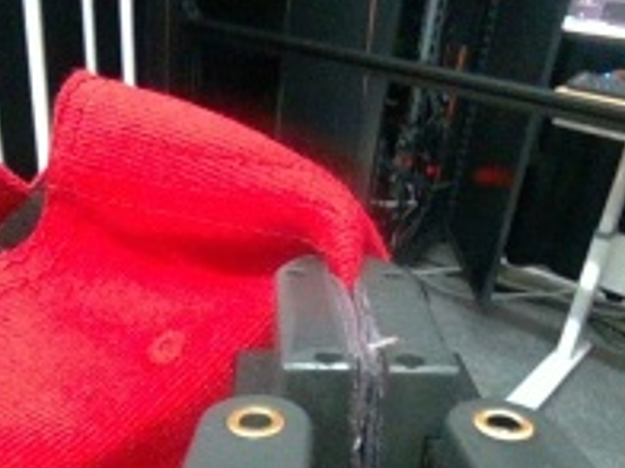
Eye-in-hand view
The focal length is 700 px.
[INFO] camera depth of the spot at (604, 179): 214.7 cm
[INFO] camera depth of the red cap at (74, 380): 12.3 cm
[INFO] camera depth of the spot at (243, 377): 9.0 cm
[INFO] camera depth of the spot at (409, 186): 216.3 cm
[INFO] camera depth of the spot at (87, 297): 13.9 cm
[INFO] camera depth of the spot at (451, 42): 223.8 cm
